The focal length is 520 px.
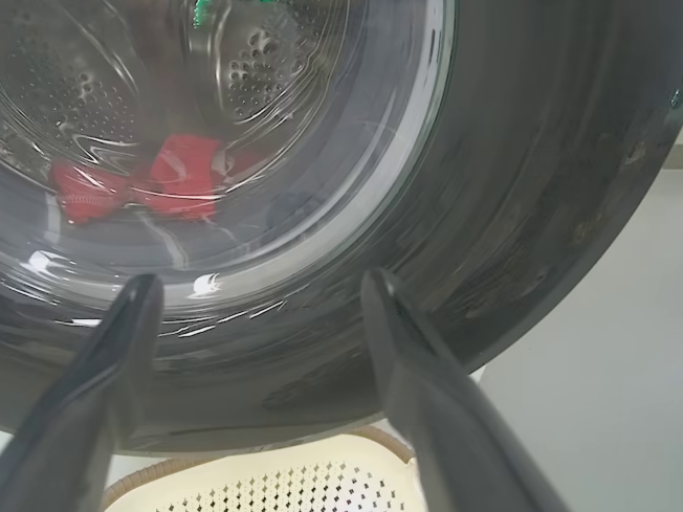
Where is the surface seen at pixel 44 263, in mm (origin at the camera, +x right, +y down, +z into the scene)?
(-193, 7, 311)

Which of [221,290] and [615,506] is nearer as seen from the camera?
[221,290]

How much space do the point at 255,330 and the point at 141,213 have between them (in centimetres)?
11.6

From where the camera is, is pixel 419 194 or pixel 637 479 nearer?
pixel 419 194

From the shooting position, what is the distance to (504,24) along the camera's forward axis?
257mm

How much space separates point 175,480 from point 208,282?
0.182m

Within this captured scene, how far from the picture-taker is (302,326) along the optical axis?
1.126 ft

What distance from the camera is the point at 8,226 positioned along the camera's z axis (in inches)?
11.71

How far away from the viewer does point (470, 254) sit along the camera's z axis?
1.030 feet

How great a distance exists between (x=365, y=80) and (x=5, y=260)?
0.833 feet

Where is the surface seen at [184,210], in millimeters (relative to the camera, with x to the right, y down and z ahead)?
(-113, -31, 357)

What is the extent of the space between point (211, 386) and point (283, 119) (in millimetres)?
183

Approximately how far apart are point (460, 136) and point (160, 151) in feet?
0.654

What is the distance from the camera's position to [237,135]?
1.132 feet

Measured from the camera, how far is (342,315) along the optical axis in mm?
341

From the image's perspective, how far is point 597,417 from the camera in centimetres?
71.4

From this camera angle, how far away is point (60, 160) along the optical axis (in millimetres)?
323

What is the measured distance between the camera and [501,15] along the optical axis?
255mm

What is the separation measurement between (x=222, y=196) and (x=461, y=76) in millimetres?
178

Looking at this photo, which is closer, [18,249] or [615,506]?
[18,249]

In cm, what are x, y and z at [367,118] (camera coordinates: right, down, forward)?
(1.6, -8.5, 32.0)
